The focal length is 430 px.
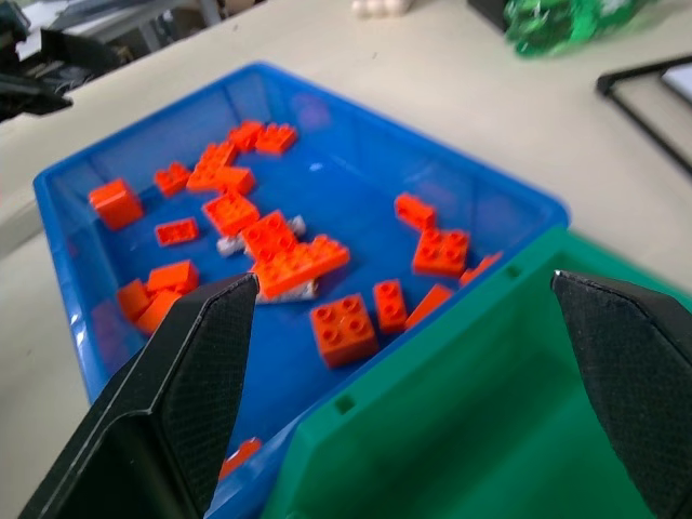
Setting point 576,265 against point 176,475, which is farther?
point 576,265

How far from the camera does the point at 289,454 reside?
0.474 ft

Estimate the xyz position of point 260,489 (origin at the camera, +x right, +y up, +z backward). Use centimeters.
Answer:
(-2.9, -8.0, -14.8)

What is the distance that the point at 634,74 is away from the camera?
361mm

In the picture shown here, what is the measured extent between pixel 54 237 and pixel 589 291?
1.059 feet

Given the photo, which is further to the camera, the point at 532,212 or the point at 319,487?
the point at 532,212

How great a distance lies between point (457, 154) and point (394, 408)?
147mm

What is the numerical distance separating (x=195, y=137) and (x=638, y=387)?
1.367 ft

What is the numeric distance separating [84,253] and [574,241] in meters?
0.312

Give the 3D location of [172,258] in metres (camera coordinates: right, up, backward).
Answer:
(-0.131, 0.000, -0.328)

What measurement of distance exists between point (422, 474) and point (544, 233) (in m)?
0.121

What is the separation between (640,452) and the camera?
0.071m

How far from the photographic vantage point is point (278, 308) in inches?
10.64

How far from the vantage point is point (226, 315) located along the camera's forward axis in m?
0.080

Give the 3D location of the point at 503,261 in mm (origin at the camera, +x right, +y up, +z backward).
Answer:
(70, -1, -187)

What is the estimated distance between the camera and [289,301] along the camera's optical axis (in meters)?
0.272

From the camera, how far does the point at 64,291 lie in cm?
25.1

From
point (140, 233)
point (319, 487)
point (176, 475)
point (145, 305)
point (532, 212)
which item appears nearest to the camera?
point (176, 475)

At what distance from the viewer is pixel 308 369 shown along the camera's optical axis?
0.237m

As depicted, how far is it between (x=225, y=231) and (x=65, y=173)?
0.163 metres

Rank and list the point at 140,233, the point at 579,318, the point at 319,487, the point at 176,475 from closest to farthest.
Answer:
the point at 176,475 → the point at 579,318 → the point at 319,487 → the point at 140,233

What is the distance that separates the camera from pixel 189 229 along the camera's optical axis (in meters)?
0.339
